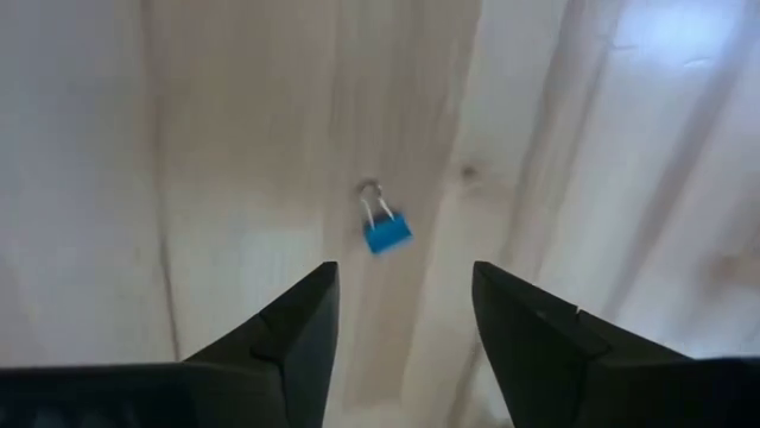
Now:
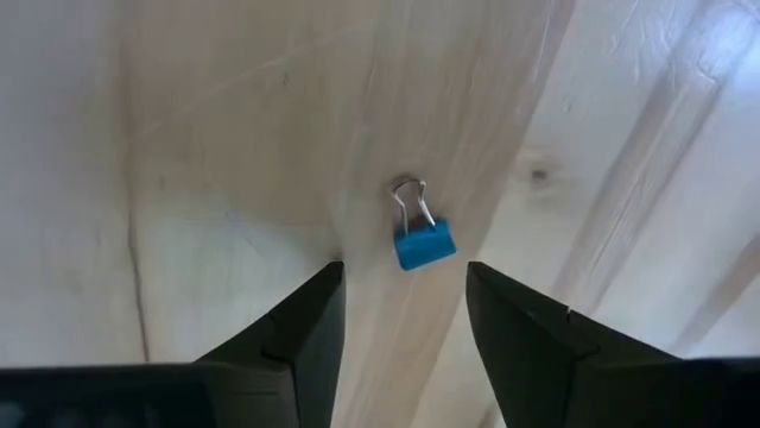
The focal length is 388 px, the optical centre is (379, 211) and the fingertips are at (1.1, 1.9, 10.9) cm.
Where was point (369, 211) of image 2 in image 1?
[342, 210]
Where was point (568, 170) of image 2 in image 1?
[492, 165]
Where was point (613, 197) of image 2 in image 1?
[531, 185]
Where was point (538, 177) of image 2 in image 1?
[468, 175]
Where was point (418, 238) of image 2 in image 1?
[382, 229]
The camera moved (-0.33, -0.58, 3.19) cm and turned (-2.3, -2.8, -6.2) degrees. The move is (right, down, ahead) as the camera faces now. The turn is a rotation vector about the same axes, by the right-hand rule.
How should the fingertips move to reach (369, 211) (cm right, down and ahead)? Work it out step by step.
Match in image 1: (342, 210)
Lens distortion: small, but there's too little parallax to triangulate reliably
Estimated depth ≈ 10.4 cm
Right of the camera = (x - centre x) × depth / focal length = (369 - 379) × 10.4 / 388 = -0.3 cm
Down from the camera = (y - centre y) × depth / focal length = (211 - 211) × 10.4 / 388 = 0.0 cm
From the fingertips = (right, down, depth) - fingertips = (-0.3, 0.0, 10.4) - (1.1, 1.9, 10.9) = (-1.4, -1.9, -0.5) cm
If I closed now, would that point be between the fingertips? no
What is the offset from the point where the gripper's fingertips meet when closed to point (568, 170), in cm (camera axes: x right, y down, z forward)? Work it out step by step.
Match in image 1: (492, 165)
Lens distortion: small
With the camera's turn undone = (492, 165) rotated by (2.3, 2.8, 6.2) degrees = (519, 162)
Disparity in x = 519 - 568 = -49 px
Pixels from centre = 519 - 379 = 140 px
Depth = (focal length × move right - pixels from centre × move ahead) / disparity = (388 × (-0.33) - 140 × 3.19) / (-49) = (-128.04 - 446.6) / (-49) = -574.64 / (-49) = 11.7 cm
Right of the camera = (x - centre x) × depth / focal length = (568 - 379) × 11.7 / 388 = 5.7 cm
Down from the camera = (y - centre y) × depth / focal length = (170 - 211) × 11.7 / 388 = -1.2 cm
From the fingertips = (right, down, depth) - fingertips = (5.7, -1.2, 11.7) - (1.1, 1.9, 10.9) = (4.6, -3.1, 0.8) cm
If I closed now, would that point be between the fingertips? no
